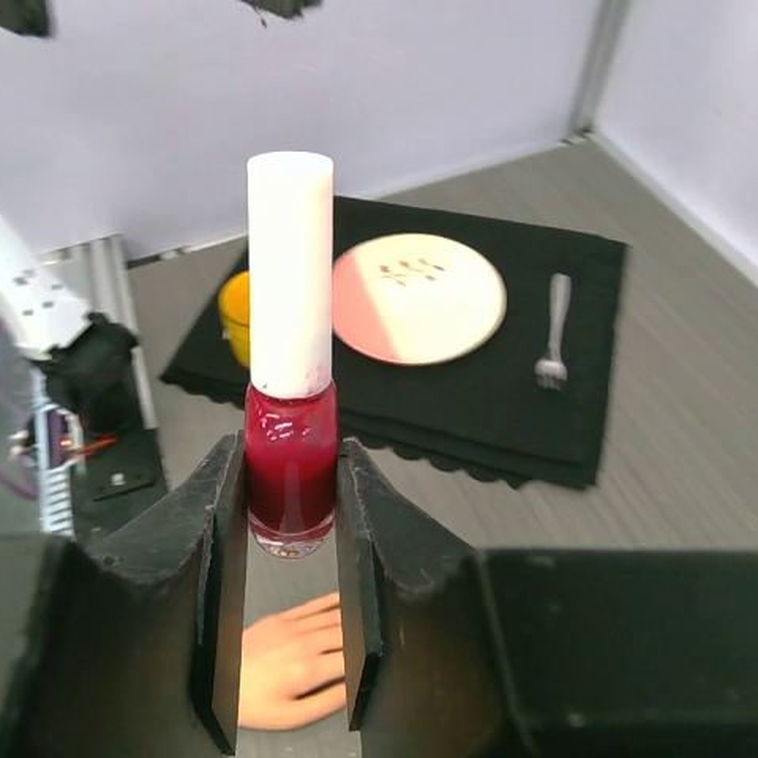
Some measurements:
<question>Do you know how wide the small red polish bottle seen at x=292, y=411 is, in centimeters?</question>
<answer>1.5</answer>
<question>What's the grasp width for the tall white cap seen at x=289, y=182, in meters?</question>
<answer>0.015</answer>
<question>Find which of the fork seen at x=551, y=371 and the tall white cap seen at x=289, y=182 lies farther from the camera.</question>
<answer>fork</answer>
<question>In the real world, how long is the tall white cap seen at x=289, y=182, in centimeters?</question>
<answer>4.5</answer>
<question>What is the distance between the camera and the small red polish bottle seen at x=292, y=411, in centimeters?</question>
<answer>12.1</answer>
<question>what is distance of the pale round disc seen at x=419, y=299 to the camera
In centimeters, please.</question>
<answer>72.8</answer>
